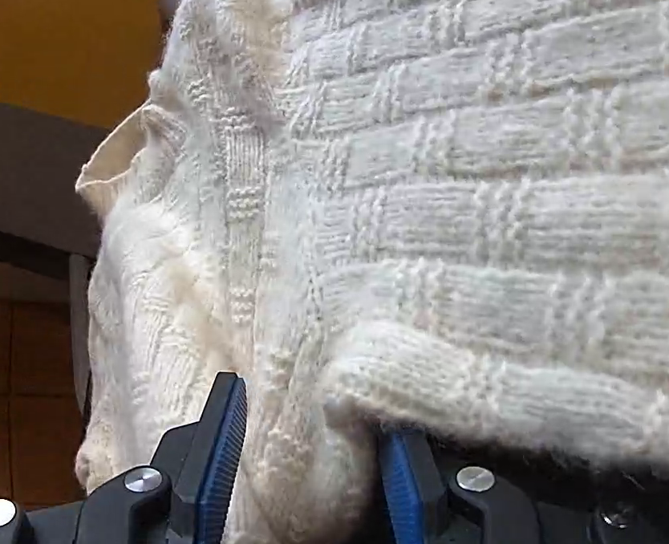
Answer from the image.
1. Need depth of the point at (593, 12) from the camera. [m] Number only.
0.080
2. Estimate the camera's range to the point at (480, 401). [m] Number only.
0.089
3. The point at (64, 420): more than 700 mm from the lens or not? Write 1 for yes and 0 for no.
1
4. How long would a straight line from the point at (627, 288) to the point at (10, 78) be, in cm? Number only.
106.6
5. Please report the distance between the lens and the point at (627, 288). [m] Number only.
0.073
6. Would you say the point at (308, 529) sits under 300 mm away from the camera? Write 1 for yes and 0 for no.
1
